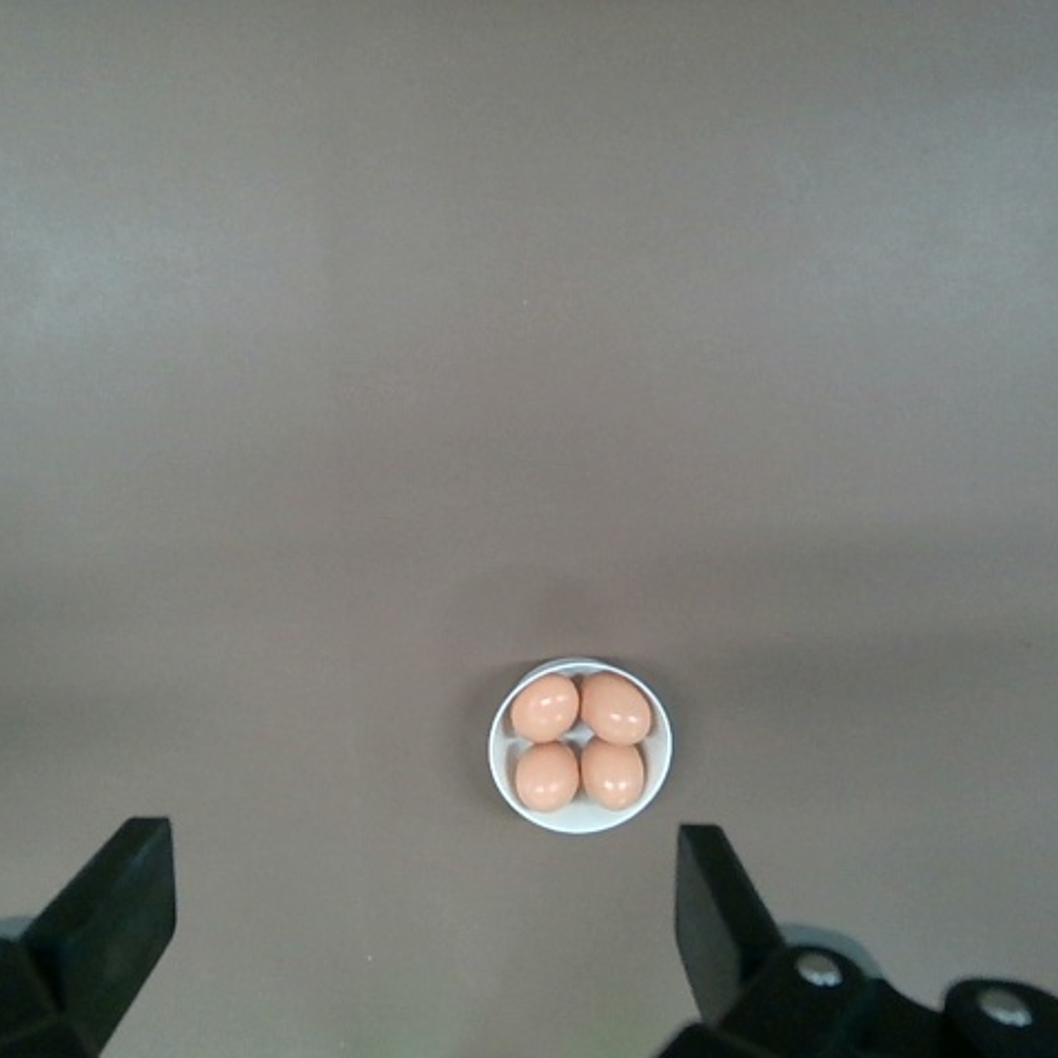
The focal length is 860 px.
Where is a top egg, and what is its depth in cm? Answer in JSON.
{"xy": [544, 708], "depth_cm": 54.7}
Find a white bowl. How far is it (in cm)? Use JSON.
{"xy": [584, 815], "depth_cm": 56.3}
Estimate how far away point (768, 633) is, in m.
0.586
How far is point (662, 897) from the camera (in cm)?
62.3
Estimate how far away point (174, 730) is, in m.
0.596
